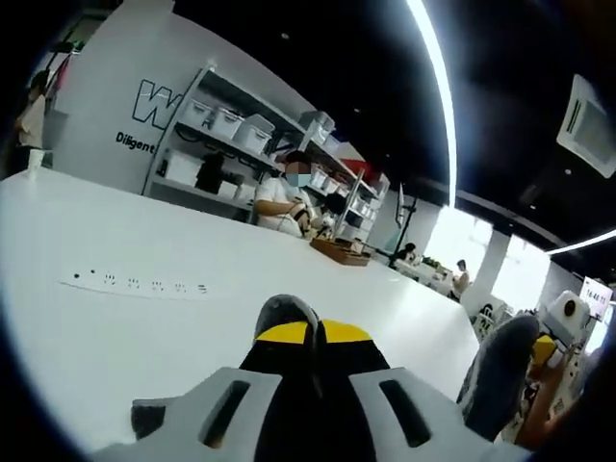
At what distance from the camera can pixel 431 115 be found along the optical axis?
215.3 centimetres

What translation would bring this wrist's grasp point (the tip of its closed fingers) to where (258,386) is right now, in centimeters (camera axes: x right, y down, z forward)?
(-1.4, -0.1, -7.5)

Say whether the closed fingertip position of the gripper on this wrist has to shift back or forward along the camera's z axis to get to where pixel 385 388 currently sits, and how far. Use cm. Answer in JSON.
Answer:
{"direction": "back", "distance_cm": 7.3}

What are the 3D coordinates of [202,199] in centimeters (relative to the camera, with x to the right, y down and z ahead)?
(-137.9, -39.7, 230.0)

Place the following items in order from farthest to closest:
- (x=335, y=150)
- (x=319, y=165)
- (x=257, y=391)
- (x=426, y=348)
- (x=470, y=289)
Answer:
(x=470, y=289) > (x=319, y=165) > (x=335, y=150) > (x=426, y=348) > (x=257, y=391)

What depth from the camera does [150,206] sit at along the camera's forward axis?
1.796 ft

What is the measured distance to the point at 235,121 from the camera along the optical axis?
5.447 feet

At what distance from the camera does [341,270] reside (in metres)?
0.89

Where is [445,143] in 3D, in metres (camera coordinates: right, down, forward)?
(2.266, -1.478, 2.676)

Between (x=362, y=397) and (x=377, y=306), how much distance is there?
0.61 m

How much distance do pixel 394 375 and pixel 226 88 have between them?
2.37m

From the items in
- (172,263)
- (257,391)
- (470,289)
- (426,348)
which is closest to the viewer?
(257,391)

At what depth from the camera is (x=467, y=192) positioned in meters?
3.96

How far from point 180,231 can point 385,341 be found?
0.60 m

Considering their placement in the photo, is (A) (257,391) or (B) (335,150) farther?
(B) (335,150)

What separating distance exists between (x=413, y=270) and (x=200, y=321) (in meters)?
3.03

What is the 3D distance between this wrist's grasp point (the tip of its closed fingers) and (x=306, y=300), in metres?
0.35

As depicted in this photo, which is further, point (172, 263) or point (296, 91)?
point (296, 91)

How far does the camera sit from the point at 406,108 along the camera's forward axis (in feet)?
7.45

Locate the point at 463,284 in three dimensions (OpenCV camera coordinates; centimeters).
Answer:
(325.5, 114.2, 336.1)

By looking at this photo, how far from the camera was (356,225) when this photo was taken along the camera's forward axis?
4846 millimetres

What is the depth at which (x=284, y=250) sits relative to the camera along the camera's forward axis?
827 mm

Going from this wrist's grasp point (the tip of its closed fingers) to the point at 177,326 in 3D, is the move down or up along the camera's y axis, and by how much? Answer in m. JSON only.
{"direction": "down", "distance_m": 0.071}

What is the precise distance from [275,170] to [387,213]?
4180 millimetres

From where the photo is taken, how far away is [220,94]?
1.81 meters

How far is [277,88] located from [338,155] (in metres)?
2.00

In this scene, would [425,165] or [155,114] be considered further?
[425,165]
